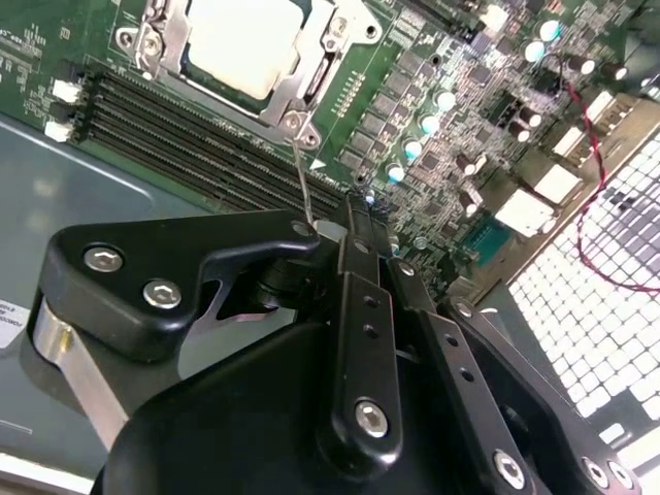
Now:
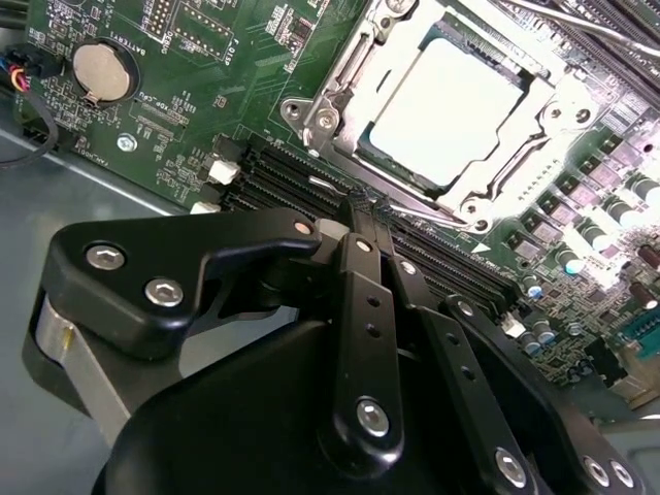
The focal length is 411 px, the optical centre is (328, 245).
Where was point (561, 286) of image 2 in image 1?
[398, 199]
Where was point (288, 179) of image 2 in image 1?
[137, 105]
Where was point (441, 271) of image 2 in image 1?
[288, 189]
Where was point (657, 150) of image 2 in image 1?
[443, 62]
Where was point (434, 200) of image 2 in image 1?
[258, 115]
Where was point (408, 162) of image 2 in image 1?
[226, 79]
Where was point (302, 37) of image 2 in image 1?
out of view
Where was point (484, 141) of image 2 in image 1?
[284, 55]
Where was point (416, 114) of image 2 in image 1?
[222, 34]
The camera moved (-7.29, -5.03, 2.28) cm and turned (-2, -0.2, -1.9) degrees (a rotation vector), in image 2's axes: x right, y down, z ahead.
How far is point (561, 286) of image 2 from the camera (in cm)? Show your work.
In image 1: (398, 199)
Lens distortion: small
Corrected for the turn = (398, 199) rotated by (2, 0.2, 1.9) degrees = (402, 187)
Shift in x = 402 - 561 = -159 px
Pixels from centre = 402 - 328 = 74 px
Depth = (focal length * move right - pixels from centre * move ahead) / shift = (411 * (-7.29) - 74 * 2.28) / (-159) = (-2996.19 - 168.72) / (-159) = -3164.91 / (-159) = 19.9 cm
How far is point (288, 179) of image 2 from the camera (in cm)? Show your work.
In image 1: (137, 105)
Lens distortion: small
Corrected for the turn = (137, 105) rotated by (2, 0.2, 1.9) degrees = (141, 83)
Shift in x = 141 - 288 = -147 px
Pixels from centre = 141 - 328 = -187 px
Depth = (focal length * move right - pixels from centre * move ahead) / shift = (411 * (-7.29) - (-187) * 2.28) / (-147) = (-2996.19 - (-426.36)) / (-147) = -2569.83 / (-147) = 17.5 cm
